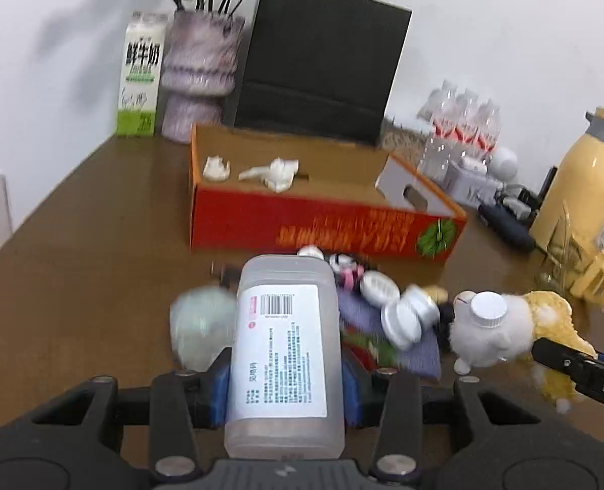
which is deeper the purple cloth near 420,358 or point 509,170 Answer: Point 509,170.
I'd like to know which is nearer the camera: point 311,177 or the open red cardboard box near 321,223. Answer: The open red cardboard box near 321,223.
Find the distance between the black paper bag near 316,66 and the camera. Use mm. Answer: 586 mm.
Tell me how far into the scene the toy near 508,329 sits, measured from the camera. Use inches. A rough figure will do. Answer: 9 in.
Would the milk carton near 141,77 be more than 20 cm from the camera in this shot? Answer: Yep.
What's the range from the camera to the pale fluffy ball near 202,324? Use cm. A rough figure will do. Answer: 21 cm.
